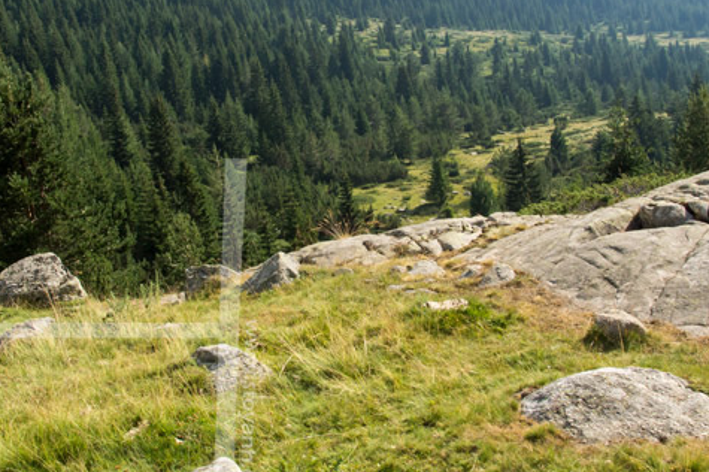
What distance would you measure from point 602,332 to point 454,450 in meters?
4.09

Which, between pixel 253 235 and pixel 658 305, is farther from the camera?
pixel 253 235

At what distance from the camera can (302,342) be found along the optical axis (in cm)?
936

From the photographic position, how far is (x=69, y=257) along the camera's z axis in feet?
101

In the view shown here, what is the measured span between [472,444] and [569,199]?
77.4 ft

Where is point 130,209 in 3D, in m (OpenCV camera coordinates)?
(-27.94, -3.29, 72.47)

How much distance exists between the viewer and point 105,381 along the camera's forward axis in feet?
26.2

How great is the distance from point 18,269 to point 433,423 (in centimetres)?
1360

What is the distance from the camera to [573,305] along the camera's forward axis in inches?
439

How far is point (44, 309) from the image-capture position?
14.1 meters

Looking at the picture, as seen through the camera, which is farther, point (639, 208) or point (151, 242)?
point (151, 242)

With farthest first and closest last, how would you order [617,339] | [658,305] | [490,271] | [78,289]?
[78,289], [490,271], [658,305], [617,339]

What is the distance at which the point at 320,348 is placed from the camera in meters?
8.85

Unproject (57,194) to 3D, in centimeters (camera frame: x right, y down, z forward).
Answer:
(-1530, -211, 2957)

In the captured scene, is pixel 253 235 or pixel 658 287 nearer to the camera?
pixel 658 287

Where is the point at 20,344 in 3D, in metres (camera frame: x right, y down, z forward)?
(-5.49, 1.76, 9.61)

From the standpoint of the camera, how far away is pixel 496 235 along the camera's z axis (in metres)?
18.4

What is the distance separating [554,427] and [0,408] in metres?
6.15

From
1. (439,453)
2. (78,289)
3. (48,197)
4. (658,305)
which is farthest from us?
(48,197)

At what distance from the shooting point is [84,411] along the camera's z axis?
6.78 meters

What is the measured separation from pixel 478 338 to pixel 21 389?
6432 millimetres

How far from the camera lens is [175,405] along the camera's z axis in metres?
6.86

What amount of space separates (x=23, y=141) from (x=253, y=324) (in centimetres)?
2408
